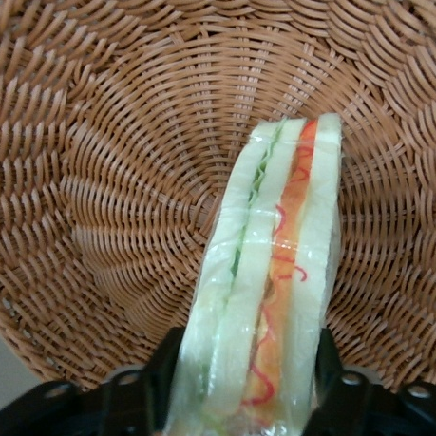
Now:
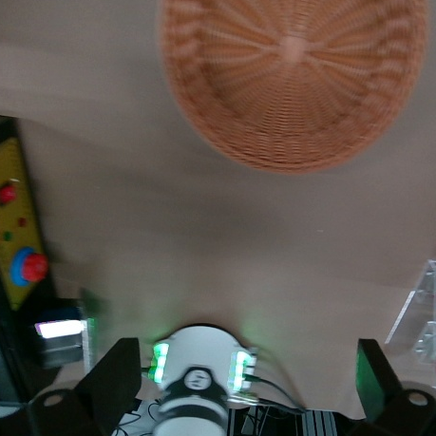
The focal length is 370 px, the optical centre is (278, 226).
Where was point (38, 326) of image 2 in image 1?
out of view
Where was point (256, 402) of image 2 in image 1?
out of view
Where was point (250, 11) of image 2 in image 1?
[162, 134]
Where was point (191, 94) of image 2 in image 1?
[2, 249]
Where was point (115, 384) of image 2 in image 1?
on the gripper
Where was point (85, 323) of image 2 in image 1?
out of view
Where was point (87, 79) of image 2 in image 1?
out of view
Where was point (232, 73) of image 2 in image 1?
[108, 229]
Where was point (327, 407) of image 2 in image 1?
out of view
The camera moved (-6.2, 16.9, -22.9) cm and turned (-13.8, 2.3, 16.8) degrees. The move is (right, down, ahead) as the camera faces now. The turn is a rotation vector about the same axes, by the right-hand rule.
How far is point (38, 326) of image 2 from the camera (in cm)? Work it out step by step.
Match in image 1: out of view, so can't triangulate
Estimated depth ≈ 59.4 cm
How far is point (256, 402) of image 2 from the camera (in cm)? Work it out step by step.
Match in image 1: out of view, so can't triangulate
Estimated depth ≈ 79.3 cm
